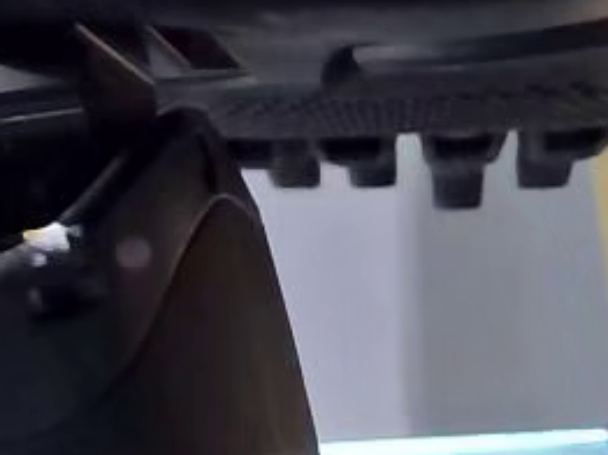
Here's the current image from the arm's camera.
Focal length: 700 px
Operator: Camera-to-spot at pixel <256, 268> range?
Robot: ~79 millimetres
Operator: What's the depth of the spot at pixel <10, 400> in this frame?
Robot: ~53 millimetres
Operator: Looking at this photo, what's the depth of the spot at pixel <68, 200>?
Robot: ~69 millimetres
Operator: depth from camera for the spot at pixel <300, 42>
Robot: ~65 millimetres
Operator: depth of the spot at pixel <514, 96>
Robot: ~80 millimetres
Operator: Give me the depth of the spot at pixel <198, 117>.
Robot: ~72 millimetres
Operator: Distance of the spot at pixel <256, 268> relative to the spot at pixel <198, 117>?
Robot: ~18 millimetres
